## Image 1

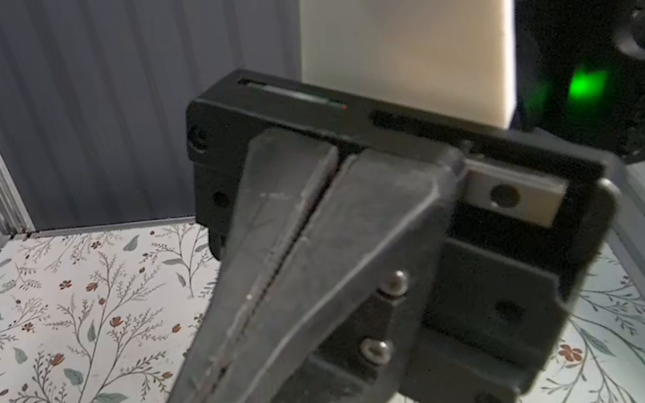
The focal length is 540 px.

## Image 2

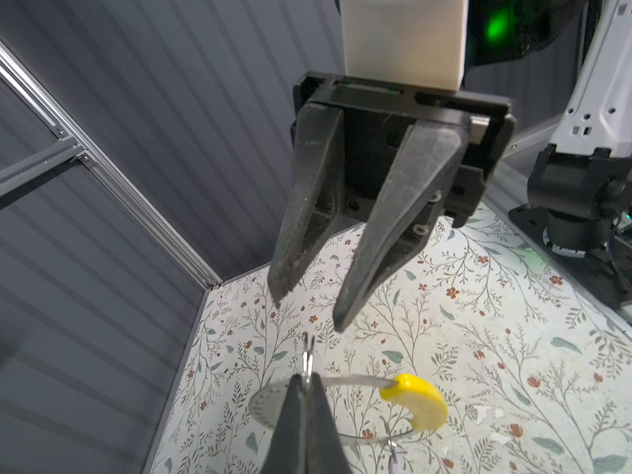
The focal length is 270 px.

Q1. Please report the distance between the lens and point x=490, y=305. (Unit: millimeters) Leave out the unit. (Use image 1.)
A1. 148

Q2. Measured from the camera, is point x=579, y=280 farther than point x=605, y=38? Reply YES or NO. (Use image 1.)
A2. NO.

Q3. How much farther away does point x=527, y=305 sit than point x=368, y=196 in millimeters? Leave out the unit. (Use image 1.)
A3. 21

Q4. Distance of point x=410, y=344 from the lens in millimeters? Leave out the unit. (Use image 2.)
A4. 411

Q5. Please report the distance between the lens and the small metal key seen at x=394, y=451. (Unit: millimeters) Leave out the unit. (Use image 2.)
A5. 317

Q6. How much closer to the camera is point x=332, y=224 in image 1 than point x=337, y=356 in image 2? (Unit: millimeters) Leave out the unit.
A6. 328

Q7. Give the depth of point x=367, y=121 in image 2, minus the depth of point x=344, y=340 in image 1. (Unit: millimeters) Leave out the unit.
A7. -24

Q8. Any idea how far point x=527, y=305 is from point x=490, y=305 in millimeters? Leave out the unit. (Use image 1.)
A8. 8

